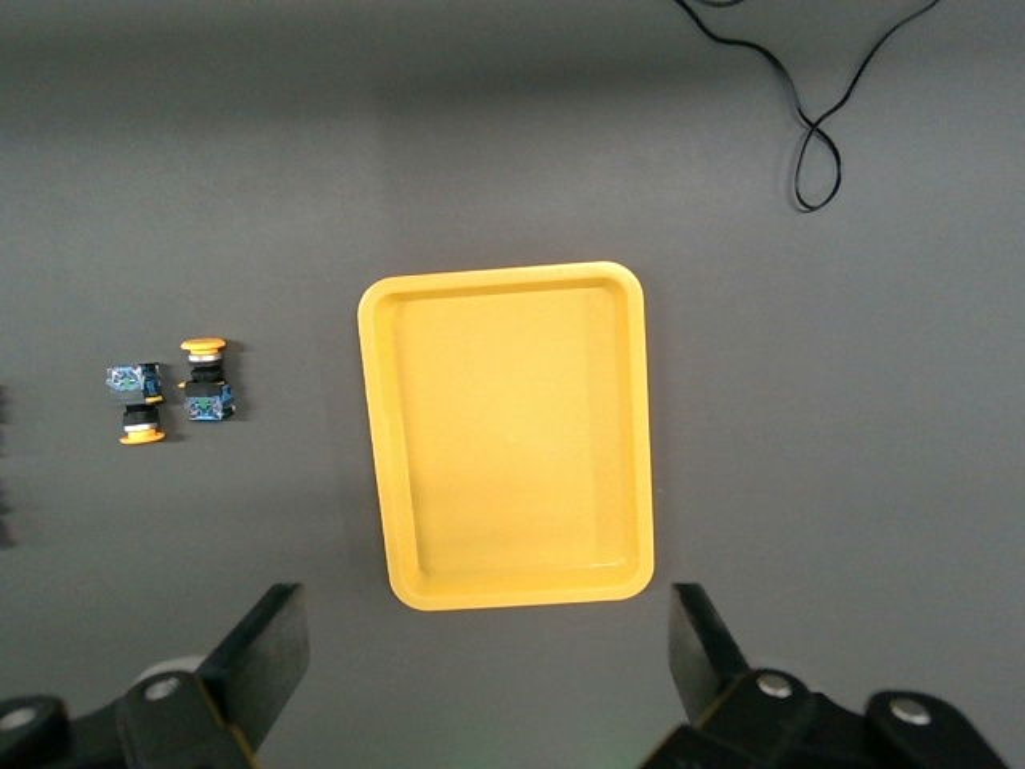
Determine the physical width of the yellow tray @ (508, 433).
27 centimeters
